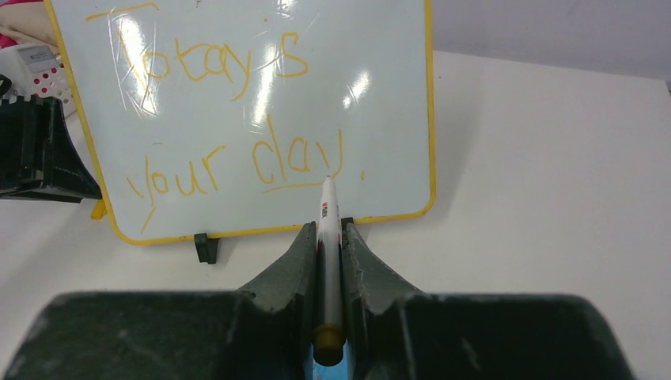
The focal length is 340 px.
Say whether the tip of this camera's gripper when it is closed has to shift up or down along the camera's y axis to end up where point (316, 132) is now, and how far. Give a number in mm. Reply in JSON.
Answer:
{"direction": "up", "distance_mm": 76}

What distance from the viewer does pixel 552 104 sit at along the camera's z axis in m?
0.505

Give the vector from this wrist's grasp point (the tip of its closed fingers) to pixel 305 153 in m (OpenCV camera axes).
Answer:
(-0.027, -0.056, 0.198)

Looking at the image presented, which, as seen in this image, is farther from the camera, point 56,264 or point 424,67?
point 56,264

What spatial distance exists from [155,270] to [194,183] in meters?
0.113

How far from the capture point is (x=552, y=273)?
1.146ft

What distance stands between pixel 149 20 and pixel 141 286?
270 mm

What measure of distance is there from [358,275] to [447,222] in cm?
33.0

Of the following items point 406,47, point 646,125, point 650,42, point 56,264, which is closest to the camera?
point 406,47

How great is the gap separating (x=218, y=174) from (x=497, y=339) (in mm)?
350

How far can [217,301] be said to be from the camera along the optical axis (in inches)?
1.33

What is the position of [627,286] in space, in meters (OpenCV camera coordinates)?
(0.292, 0.094, 0.337)

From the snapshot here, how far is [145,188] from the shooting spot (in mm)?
356

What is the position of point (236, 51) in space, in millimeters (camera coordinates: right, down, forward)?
(-91, -131, 320)

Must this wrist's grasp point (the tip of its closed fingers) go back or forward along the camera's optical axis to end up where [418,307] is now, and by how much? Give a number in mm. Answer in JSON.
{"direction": "back", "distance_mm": 114}

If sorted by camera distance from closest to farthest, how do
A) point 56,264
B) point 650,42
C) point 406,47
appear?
1. point 406,47
2. point 56,264
3. point 650,42

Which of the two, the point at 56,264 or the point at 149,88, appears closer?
the point at 149,88

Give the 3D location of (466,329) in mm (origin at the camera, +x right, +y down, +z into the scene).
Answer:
(13, 13, 32)

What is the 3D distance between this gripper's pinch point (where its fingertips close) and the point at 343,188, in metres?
0.210

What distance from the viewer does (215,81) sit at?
32.7 centimetres

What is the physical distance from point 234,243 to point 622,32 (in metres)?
0.640

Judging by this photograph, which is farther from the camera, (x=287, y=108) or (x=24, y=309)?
(x=24, y=309)

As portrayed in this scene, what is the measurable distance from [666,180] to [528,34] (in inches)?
11.80

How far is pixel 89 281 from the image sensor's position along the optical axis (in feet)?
1.237

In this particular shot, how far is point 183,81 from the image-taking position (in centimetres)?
32.7

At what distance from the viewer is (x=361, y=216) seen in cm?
36.7

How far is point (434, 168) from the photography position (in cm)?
35.8
